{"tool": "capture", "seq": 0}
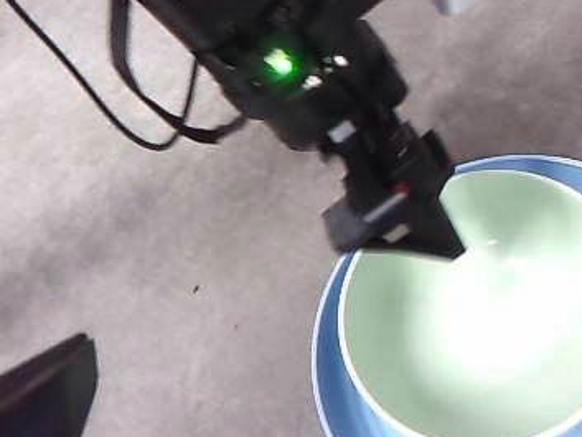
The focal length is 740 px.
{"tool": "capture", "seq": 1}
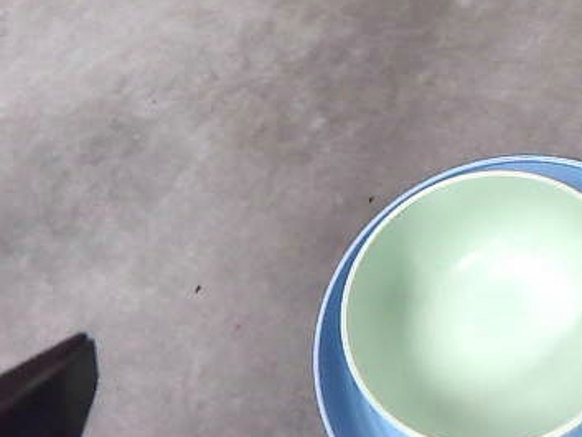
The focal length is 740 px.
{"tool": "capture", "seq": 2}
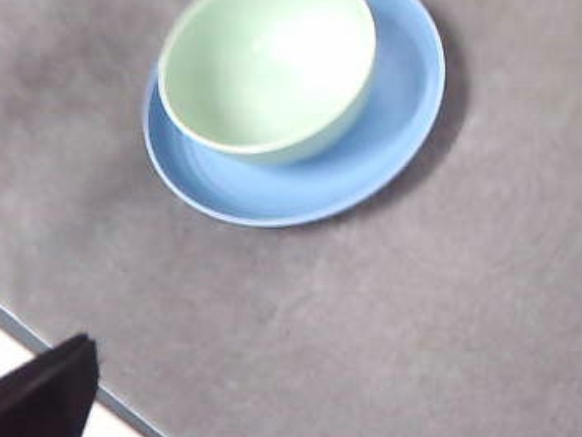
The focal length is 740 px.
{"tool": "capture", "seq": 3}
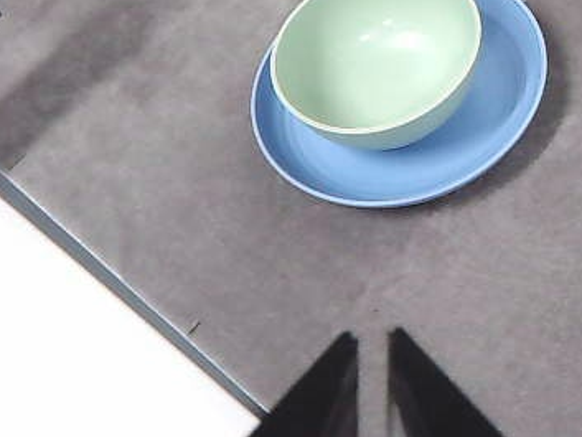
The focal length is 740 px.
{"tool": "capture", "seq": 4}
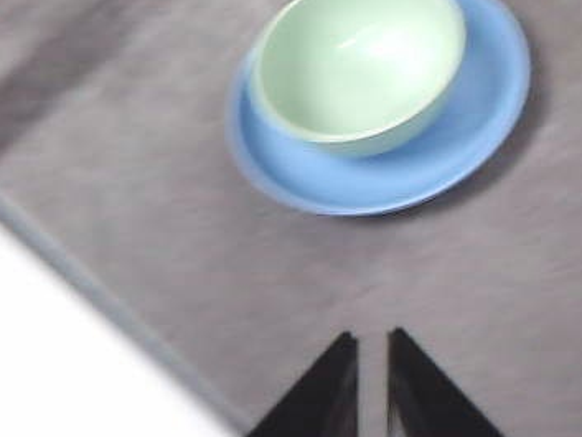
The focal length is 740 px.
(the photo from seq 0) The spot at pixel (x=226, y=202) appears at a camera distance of 49.9 centimetres.
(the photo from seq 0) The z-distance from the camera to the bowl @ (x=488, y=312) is 38.1 centimetres.
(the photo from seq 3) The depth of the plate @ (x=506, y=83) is 46.3 centimetres.
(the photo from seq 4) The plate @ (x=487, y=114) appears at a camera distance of 46.0 centimetres.
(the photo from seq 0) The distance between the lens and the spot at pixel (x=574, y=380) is 33.5 centimetres.
